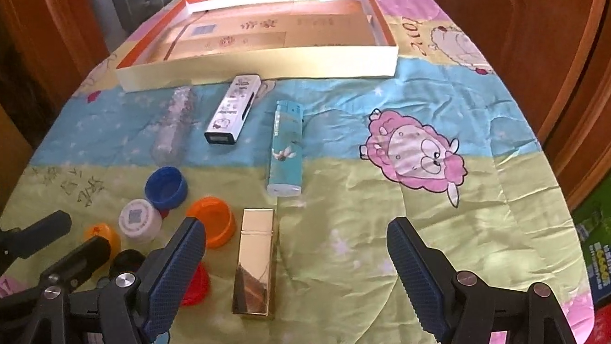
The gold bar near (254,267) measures 2 centimeters across.
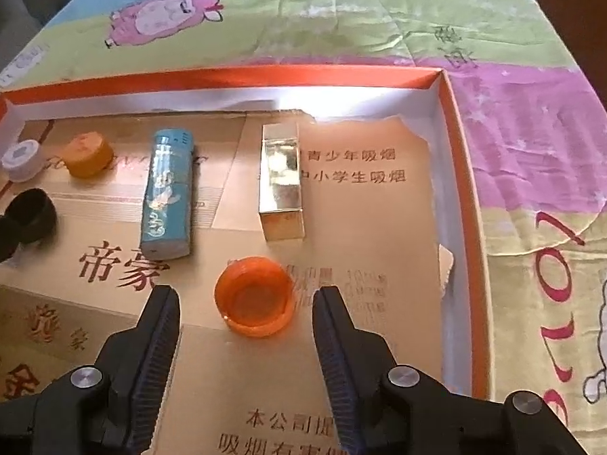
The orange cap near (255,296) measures 3 centimeters across.
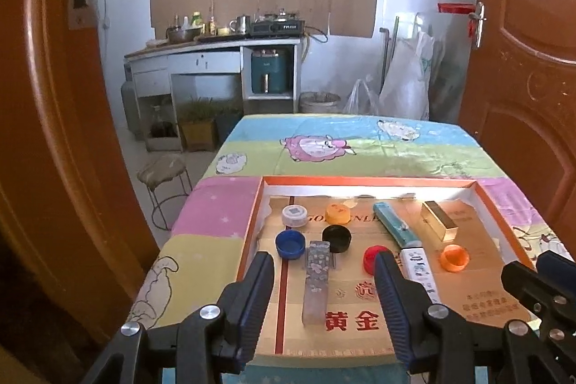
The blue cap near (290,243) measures 3 centimeters across.
